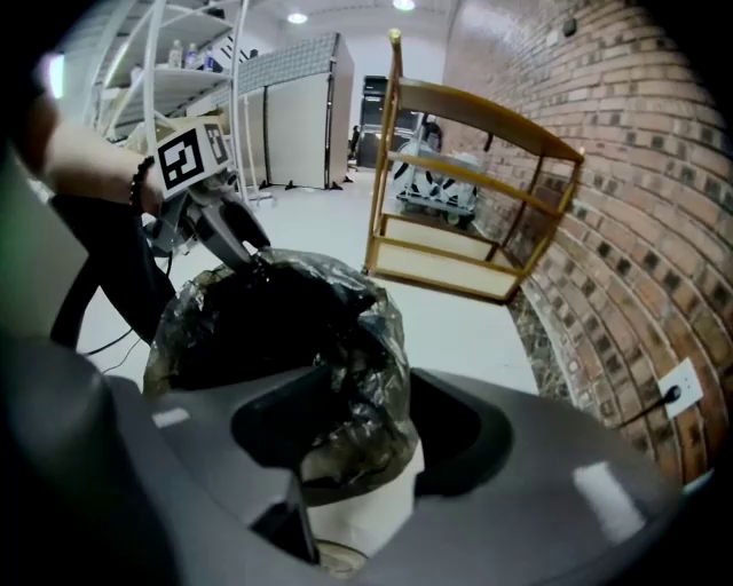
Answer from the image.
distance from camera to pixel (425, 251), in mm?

593

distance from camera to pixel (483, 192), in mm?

1076

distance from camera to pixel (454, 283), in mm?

652

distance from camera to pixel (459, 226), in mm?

1403

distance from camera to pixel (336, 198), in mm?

1618

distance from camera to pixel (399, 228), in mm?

839

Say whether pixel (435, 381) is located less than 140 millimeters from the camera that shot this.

yep

